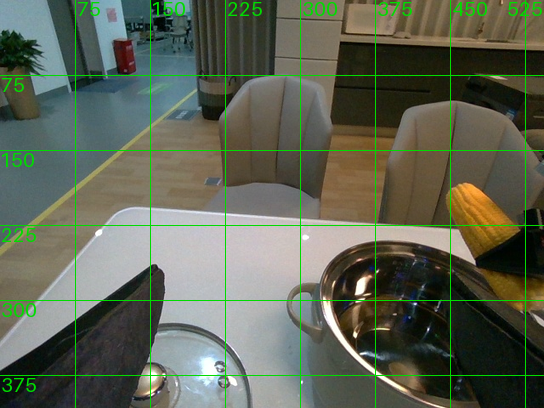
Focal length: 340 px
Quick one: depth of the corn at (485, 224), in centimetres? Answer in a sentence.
The distance from the camera to the corn at (485, 224) comes out to 32 cm.
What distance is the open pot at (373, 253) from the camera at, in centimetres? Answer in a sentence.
The open pot at (373, 253) has a depth from the camera of 47 cm.
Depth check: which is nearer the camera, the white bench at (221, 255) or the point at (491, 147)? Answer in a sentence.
Of the two, the white bench at (221, 255) and the point at (491, 147), the one nearest the camera is the white bench at (221, 255).
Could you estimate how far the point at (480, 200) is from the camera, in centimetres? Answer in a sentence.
The distance from the camera to the point at (480, 200) is 34 cm.
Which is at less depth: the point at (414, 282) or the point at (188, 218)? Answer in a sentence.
Between the point at (414, 282) and the point at (188, 218), the one that comes first in depth is the point at (414, 282).
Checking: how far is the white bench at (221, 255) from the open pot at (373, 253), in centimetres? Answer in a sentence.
The distance separating the white bench at (221, 255) and the open pot at (373, 253) is roughly 32 cm.
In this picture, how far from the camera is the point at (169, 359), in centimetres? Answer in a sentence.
In camera coordinates, the point at (169, 359) has a depth of 47 cm.
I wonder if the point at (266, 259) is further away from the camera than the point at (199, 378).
Yes
